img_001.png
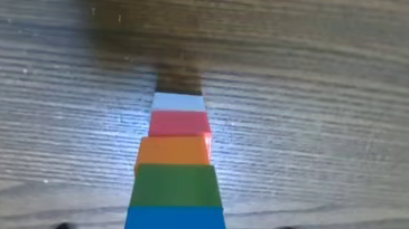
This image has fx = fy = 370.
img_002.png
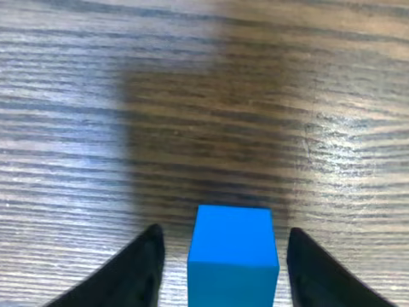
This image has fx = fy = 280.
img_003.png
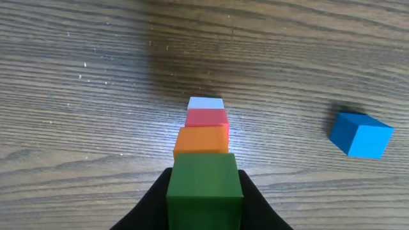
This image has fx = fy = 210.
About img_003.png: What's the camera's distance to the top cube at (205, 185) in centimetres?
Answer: roughly 7.9 cm
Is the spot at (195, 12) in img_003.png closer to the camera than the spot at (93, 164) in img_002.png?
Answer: no
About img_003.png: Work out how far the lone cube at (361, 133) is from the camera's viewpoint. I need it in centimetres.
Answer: roughly 15.0 cm
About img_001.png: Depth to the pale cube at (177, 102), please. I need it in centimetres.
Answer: roughly 18.1 cm
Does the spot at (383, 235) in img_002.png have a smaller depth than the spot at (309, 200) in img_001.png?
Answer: yes
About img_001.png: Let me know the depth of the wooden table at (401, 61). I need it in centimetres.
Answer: roughly 20.0 cm
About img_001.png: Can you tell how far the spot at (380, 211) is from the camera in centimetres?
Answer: roughly 22.9 cm
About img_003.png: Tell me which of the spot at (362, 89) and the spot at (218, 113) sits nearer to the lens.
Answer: the spot at (218, 113)
